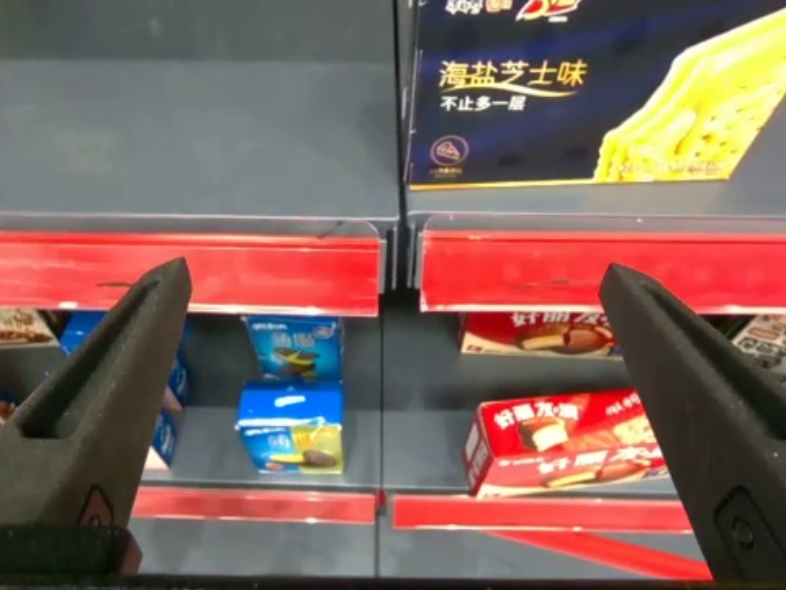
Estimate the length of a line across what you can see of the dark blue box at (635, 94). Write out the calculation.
Actual size ≈ 15.8 cm
Edge pixels: (415, 94), (785, 94)
Size in pixels = 785 − 415 = 370 px
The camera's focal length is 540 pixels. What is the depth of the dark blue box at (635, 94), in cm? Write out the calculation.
Distance from the camera = focal length × actual size / size in pixels = 540 × 15.8 / 370 = 23.1 cm
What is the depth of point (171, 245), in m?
0.264
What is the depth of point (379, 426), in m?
0.636
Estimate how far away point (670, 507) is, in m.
0.575
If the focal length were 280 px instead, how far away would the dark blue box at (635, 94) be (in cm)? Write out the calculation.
Distance from the camera = focal length × actual size / size in pixels = 280 × 15.8 / 370 = 12.0 cm
